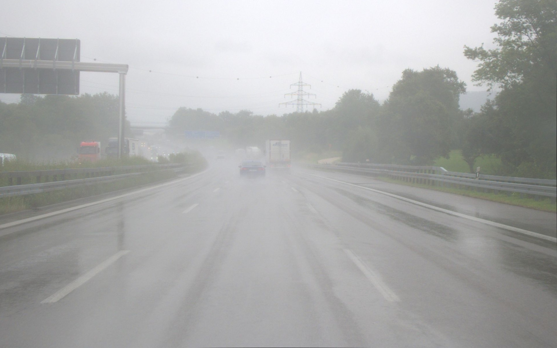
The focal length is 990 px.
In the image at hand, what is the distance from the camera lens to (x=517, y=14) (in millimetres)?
69515

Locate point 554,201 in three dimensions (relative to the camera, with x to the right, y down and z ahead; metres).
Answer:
(9.08, 1.02, 32.50)

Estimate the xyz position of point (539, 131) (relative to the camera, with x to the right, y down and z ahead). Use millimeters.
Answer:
(20019, -2978, 75637)

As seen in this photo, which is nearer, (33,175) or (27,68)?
(33,175)

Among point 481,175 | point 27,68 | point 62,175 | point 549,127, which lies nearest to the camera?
point 62,175

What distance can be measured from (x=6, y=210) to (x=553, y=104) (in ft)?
186

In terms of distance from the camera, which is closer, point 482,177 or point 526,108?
point 482,177

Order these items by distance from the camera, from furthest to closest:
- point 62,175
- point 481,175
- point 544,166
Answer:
point 544,166 > point 481,175 > point 62,175

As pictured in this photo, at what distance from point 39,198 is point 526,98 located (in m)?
51.5

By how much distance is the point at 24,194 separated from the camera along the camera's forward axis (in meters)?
27.9

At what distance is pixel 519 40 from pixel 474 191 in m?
35.9

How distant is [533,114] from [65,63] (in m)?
34.4

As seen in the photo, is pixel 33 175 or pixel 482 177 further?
pixel 482 177

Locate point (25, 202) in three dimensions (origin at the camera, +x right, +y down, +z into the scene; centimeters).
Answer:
(-709, 89, 2802)

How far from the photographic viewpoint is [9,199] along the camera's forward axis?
27.1 meters

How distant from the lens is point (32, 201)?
28.7 meters

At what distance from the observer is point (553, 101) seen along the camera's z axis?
7511 centimetres

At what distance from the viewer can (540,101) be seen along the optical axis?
74.3 metres

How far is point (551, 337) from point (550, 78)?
63.9m

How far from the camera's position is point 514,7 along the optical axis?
69.3 meters

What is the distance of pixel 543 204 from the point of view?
3211 centimetres

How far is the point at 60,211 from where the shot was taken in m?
27.8

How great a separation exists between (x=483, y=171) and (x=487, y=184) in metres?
0.63
